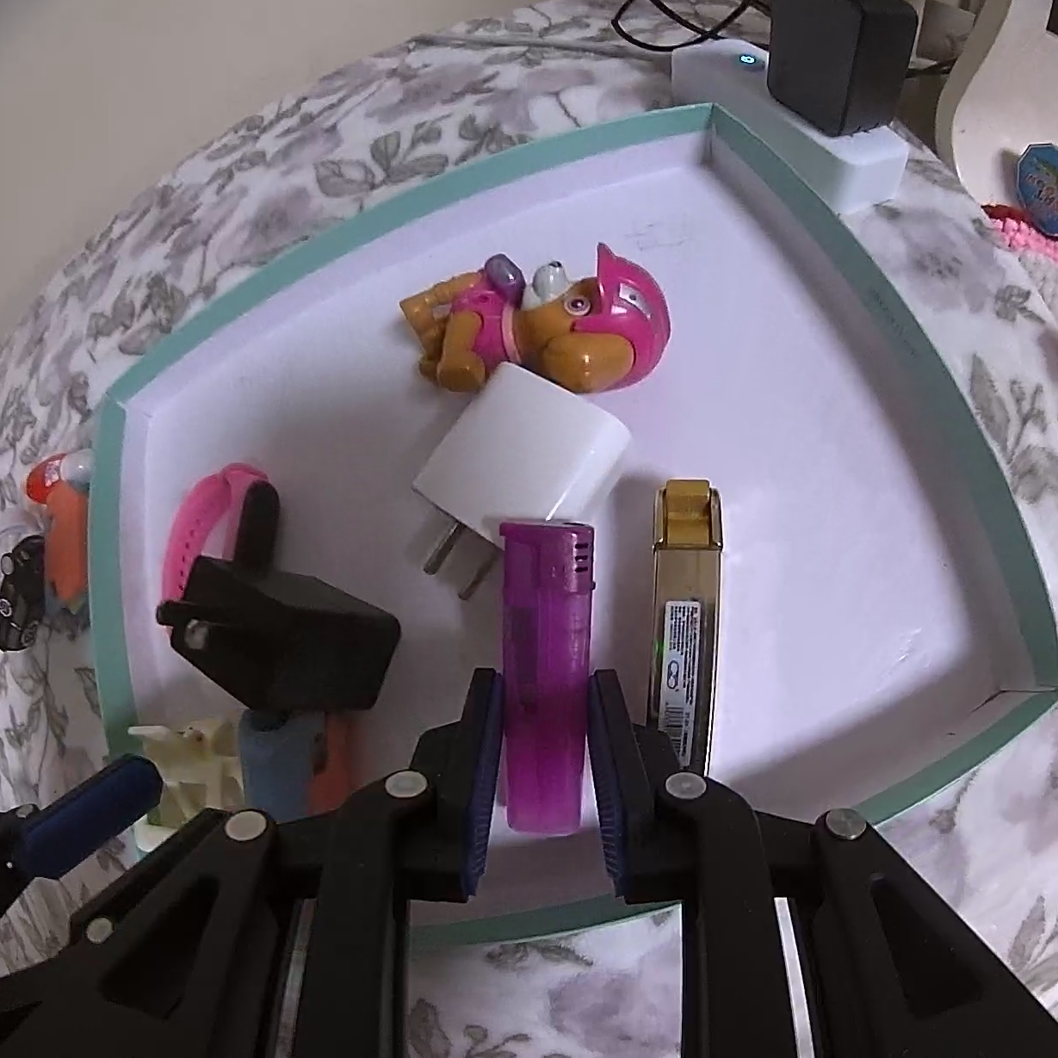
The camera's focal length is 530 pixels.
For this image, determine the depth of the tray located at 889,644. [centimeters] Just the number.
12.2
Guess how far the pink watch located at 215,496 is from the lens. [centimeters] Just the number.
16.3
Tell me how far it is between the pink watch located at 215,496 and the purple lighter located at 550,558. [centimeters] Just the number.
13.1
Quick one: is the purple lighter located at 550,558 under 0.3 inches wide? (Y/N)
N.
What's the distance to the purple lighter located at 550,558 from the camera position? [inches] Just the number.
4.3
